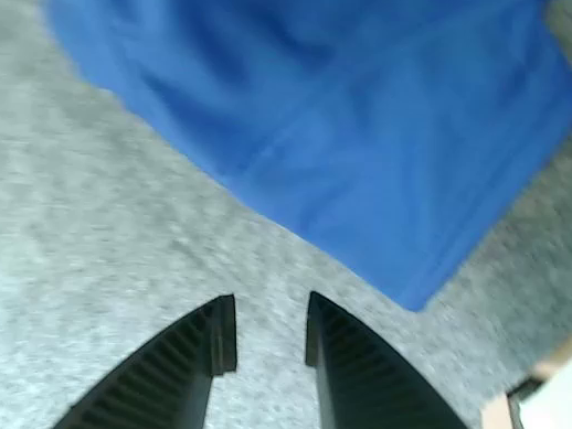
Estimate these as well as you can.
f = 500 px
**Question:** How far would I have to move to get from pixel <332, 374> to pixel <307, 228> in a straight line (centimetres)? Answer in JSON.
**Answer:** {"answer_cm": 12.4}

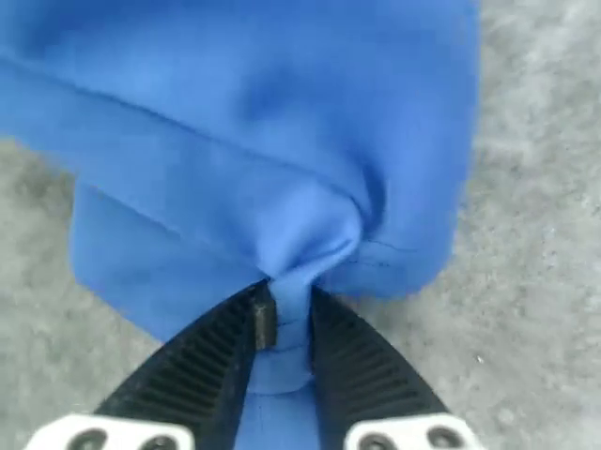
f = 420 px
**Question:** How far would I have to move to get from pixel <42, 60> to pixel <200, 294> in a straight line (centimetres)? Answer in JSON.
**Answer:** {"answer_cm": 7.9}

